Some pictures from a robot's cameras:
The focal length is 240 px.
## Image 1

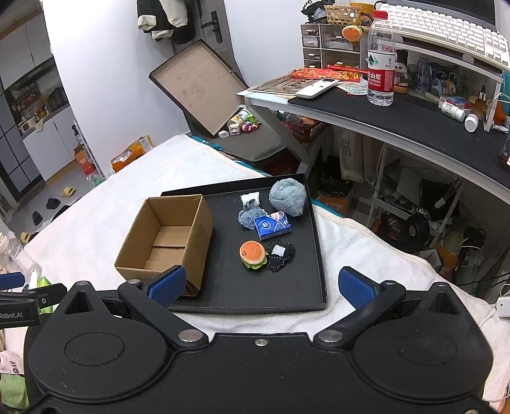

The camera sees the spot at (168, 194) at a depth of 63.8 cm.
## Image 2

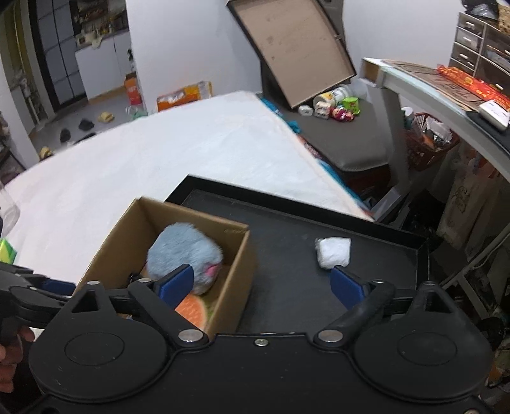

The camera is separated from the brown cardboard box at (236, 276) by 21.1 cm.
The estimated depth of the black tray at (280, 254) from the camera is 32.4 cm.
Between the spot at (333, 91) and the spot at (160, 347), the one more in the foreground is the spot at (160, 347).
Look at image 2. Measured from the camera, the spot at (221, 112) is 61.4 cm away.
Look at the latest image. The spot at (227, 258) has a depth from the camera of 28.0 cm.
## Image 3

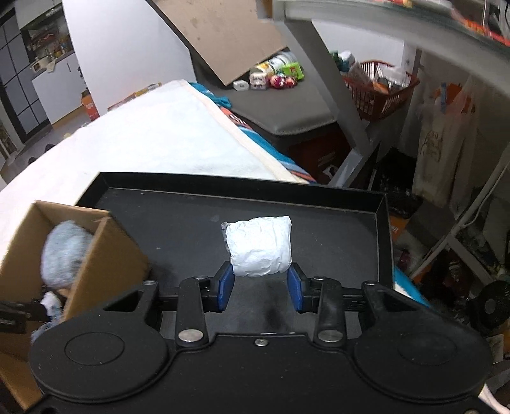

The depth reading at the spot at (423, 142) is 40.0 cm.
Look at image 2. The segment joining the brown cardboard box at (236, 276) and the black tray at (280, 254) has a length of 12.3 cm.
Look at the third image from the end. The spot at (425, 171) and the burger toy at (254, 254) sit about 73.2 cm from each other.
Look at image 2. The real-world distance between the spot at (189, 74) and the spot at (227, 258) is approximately 146.5 cm.
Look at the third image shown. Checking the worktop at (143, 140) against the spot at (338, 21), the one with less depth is the spot at (338, 21).
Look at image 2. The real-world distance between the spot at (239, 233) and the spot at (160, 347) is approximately 19.1 cm.
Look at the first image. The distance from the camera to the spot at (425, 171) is 73.0 cm.
